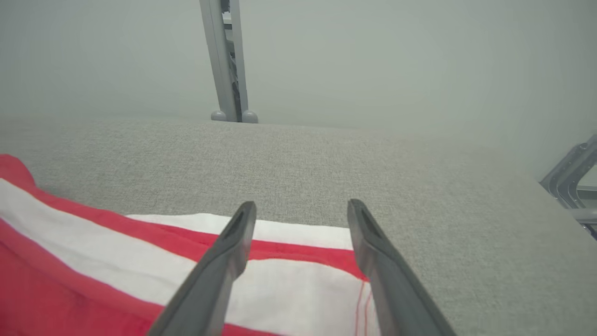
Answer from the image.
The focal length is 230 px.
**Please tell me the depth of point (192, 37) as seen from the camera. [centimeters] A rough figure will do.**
The depth of point (192, 37) is 46 cm.

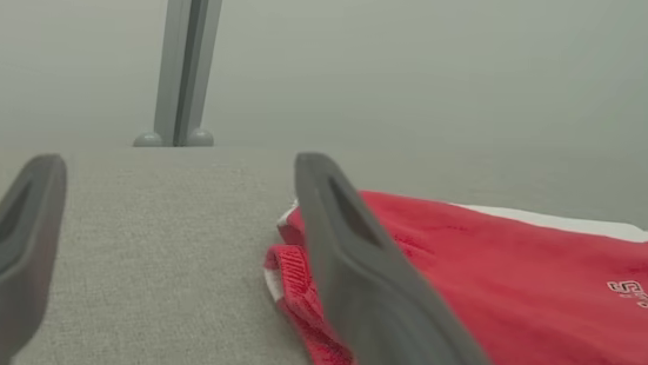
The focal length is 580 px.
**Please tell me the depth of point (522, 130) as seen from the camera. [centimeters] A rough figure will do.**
The depth of point (522, 130) is 104 cm.

